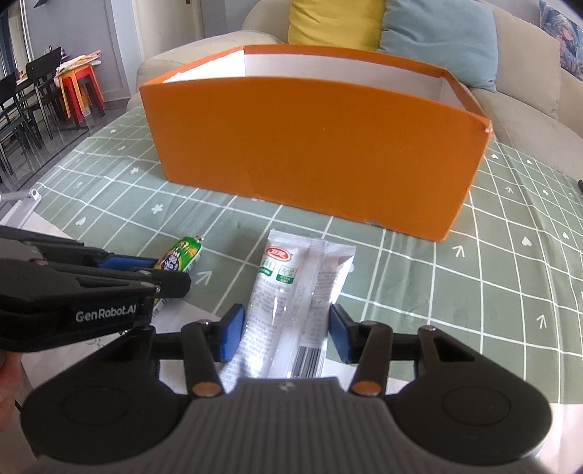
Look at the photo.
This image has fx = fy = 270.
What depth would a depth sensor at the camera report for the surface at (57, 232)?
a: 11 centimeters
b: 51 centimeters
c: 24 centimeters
c
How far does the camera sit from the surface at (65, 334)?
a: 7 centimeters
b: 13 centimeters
a
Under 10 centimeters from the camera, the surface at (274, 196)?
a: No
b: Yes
a
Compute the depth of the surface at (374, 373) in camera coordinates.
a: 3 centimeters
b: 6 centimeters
b
